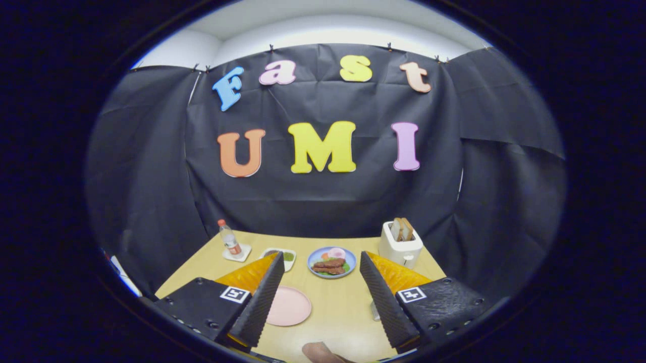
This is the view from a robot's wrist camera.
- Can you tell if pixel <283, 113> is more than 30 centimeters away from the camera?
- yes
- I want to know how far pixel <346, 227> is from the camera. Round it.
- 93 centimeters
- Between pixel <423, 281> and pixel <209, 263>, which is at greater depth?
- pixel <209, 263>
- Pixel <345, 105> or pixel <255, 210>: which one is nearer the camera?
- pixel <345, 105>
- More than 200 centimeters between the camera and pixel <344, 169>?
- no
